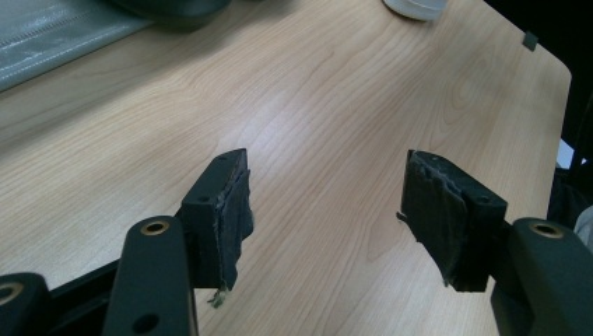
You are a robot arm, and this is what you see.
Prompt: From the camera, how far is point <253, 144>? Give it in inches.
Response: 8.5 inches

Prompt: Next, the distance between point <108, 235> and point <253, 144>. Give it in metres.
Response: 0.104 metres

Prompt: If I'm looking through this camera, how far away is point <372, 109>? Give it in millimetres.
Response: 273 millimetres

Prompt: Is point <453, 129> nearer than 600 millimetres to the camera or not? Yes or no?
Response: Yes

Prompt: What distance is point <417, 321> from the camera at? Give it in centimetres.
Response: 19.7 centimetres

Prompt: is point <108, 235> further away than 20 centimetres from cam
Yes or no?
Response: No

